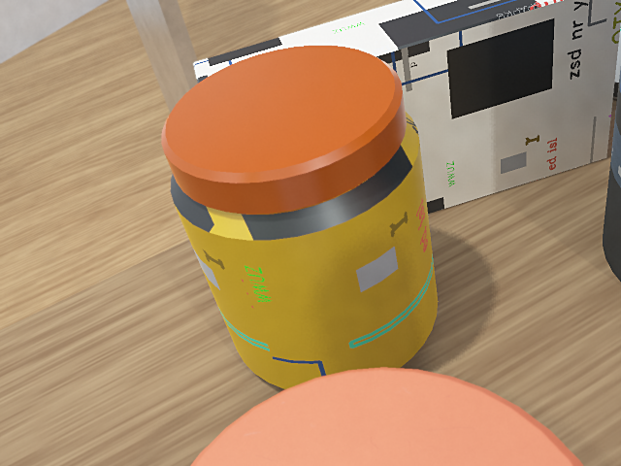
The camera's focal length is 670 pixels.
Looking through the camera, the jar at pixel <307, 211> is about 188 mm away.
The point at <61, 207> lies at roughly 1677 mm from the camera.
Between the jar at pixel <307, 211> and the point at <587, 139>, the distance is 171 mm.
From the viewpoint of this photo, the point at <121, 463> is 239 mm away.
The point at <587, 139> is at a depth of 300 mm.
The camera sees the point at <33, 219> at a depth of 1660 mm.
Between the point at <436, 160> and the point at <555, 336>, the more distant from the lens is the point at <436, 160>.
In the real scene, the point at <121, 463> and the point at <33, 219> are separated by 1553 mm, point to point.
